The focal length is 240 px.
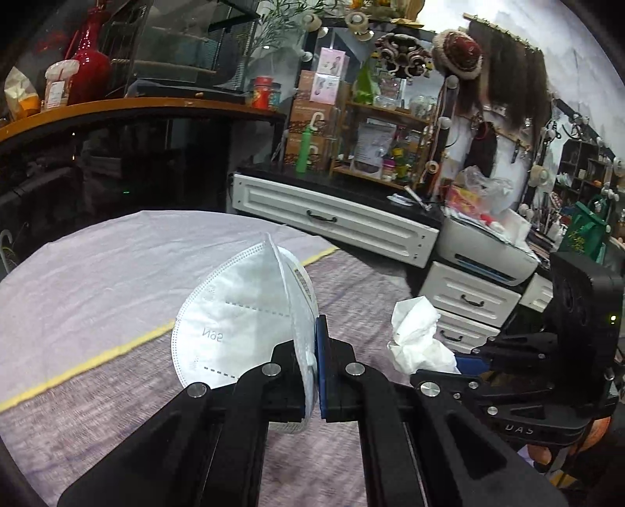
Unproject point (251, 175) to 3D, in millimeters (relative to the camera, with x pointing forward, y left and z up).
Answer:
(867, 240, 336)

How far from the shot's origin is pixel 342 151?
0.967 metres

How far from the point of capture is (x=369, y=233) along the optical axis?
2.587 feet

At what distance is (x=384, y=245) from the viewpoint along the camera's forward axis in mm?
789

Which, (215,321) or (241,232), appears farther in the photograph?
(241,232)

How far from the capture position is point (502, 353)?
13.8 cm

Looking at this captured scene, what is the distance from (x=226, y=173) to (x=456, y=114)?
1.282 metres

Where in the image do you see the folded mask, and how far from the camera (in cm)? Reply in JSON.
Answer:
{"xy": [242, 312], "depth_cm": 13.5}

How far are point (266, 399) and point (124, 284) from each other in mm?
311

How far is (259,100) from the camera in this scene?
854 mm

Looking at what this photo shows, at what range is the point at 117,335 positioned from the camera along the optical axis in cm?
18.9

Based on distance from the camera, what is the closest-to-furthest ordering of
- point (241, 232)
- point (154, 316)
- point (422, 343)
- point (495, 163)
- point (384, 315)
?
point (422, 343) < point (154, 316) < point (384, 315) < point (241, 232) < point (495, 163)

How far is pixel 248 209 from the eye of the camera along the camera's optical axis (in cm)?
91.5

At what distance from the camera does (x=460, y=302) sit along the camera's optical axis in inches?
30.34

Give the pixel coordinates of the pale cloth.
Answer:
(98, 265)

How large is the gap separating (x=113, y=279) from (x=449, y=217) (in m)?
0.842

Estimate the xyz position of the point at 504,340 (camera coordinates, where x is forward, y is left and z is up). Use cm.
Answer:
(15.2, -16.8, -6.9)

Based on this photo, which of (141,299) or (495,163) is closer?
(141,299)

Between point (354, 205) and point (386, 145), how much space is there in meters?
0.319
